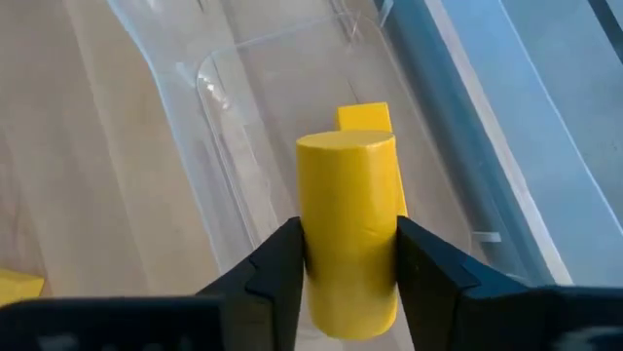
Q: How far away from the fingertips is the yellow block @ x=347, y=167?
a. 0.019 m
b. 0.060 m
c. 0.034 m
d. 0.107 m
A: c.
